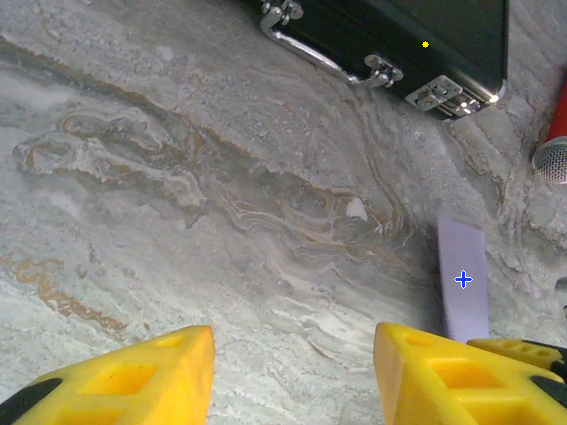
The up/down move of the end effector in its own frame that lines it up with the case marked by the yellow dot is 2.9 in up.
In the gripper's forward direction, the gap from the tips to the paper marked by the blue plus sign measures 7.9 in.
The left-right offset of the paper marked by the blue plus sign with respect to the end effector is 6.4 in right.
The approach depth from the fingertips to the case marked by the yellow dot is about 8.3 in.
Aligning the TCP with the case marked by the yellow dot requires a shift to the right.
